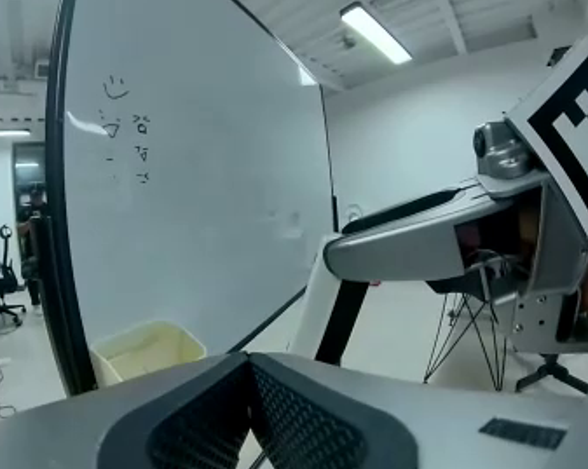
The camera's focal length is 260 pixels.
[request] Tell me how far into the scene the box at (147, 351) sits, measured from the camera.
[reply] Estimated at 29.5 cm.
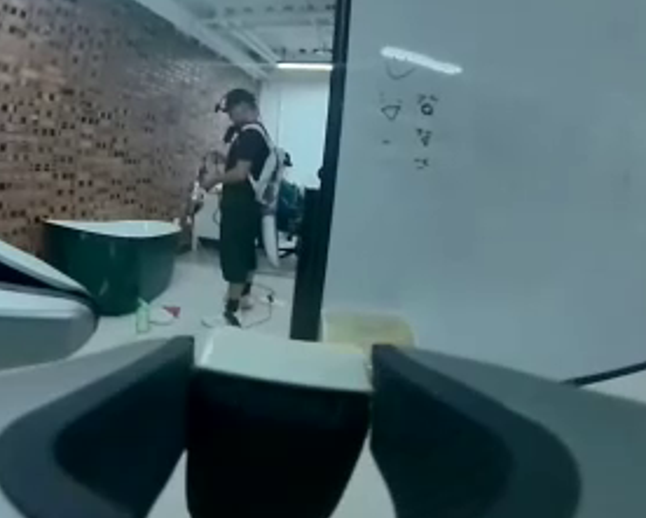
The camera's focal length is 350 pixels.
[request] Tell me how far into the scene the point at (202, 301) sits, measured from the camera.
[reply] Estimated at 287.4 cm.
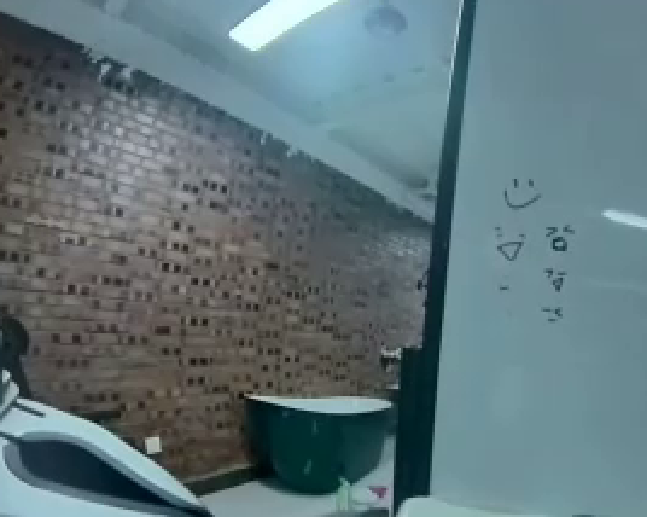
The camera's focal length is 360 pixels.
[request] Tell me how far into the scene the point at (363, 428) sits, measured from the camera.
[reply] Estimated at 250.3 cm.
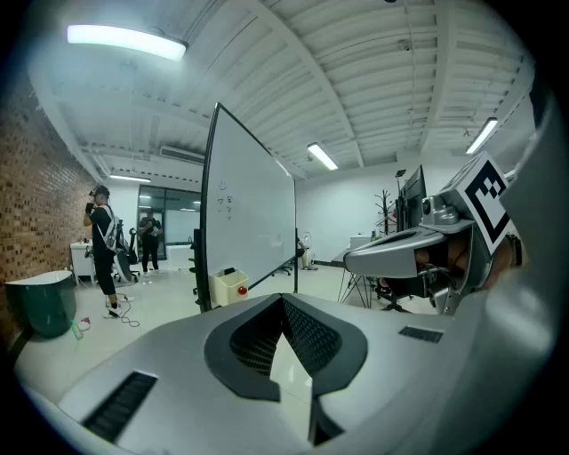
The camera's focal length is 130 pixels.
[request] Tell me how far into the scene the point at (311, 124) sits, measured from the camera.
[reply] Estimated at 209.8 cm.
